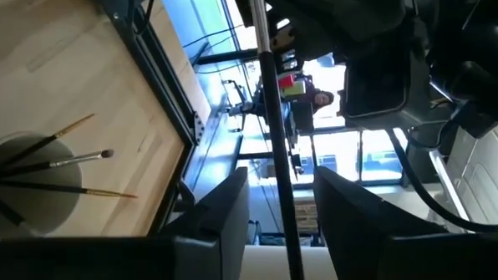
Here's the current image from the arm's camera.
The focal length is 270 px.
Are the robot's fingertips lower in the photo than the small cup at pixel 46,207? no
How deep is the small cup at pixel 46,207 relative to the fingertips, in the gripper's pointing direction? 9.2 centimetres
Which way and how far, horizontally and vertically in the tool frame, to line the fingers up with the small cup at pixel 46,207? 19.2 centimetres to the left and 8.6 centimetres down
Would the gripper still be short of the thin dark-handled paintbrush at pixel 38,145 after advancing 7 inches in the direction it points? no
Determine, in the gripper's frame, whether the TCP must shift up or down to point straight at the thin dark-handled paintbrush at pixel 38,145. down
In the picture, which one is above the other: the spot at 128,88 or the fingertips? the spot at 128,88
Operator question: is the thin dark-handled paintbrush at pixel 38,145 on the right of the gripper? no
